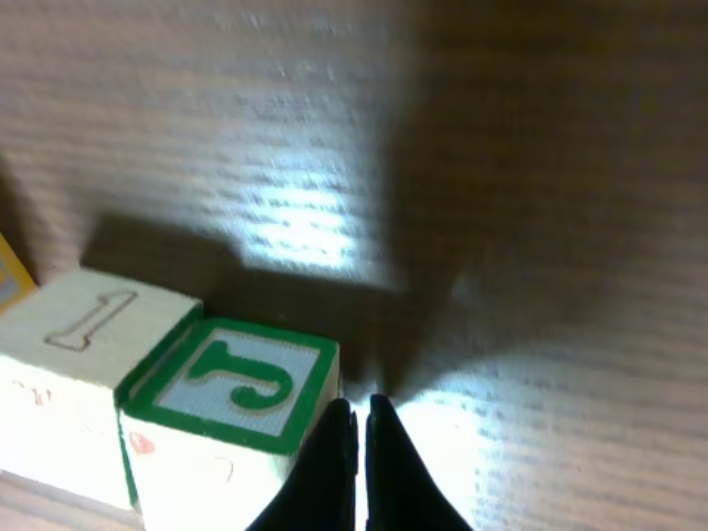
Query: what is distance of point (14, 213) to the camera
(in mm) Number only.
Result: 100
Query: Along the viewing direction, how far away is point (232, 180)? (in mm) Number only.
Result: 86
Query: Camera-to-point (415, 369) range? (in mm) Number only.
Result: 95
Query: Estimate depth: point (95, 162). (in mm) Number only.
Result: 90
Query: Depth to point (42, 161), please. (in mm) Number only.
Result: 93
